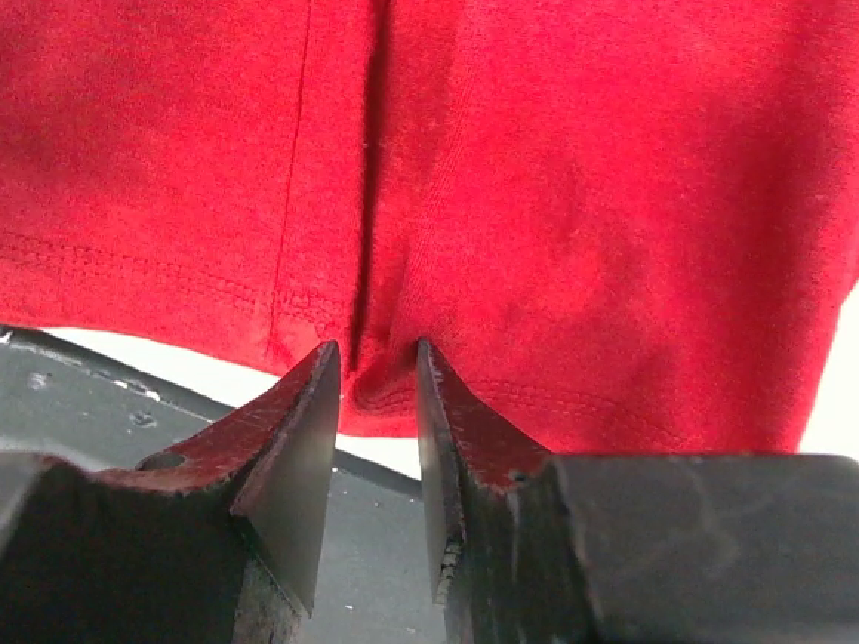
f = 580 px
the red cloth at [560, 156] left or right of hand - Right
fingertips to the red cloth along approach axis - 28 millimeters
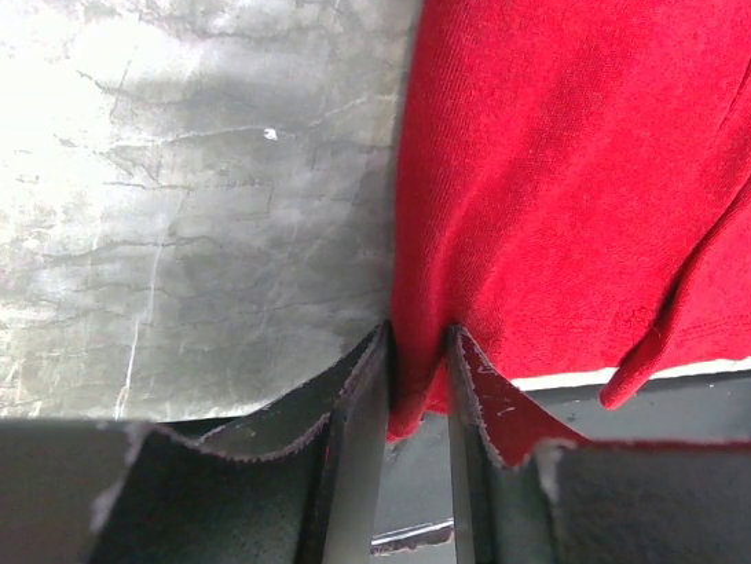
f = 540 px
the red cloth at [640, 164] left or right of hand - Right
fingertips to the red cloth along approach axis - 37 millimeters
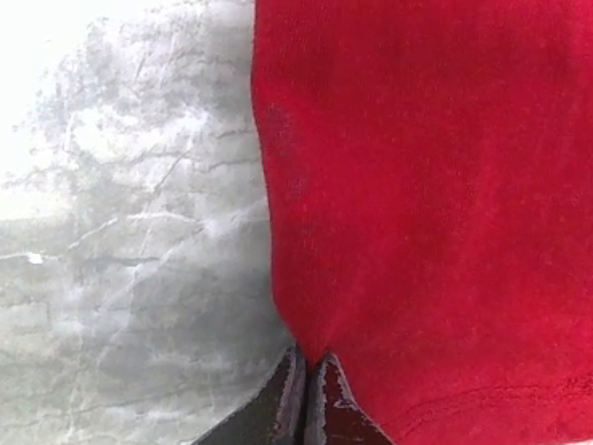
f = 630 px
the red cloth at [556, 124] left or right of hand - Right
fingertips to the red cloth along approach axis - 47 millimeters
